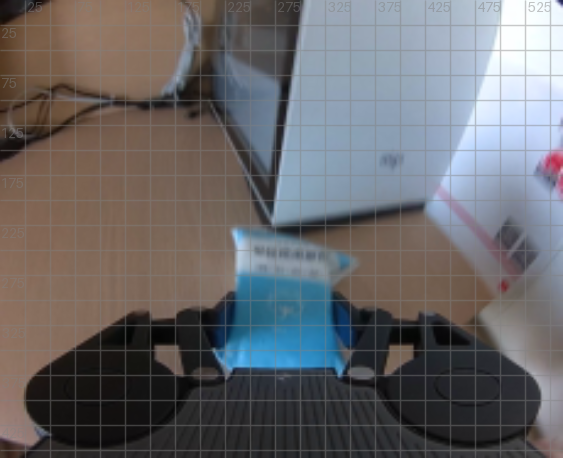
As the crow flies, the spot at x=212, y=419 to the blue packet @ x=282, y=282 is 91 millimetres.
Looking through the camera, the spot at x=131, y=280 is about 179 millimetres away.
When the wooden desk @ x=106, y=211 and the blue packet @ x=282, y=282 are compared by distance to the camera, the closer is the blue packet.
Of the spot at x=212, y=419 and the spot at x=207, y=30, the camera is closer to the spot at x=212, y=419.
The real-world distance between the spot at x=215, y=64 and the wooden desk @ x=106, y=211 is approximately 331 millimetres.
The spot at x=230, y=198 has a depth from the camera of 263 millimetres.
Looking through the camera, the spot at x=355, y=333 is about 92 millimetres away.
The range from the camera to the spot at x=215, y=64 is 394 millimetres.
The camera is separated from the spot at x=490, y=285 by 218 millimetres.
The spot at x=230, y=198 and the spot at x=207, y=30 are 356 millimetres apart.
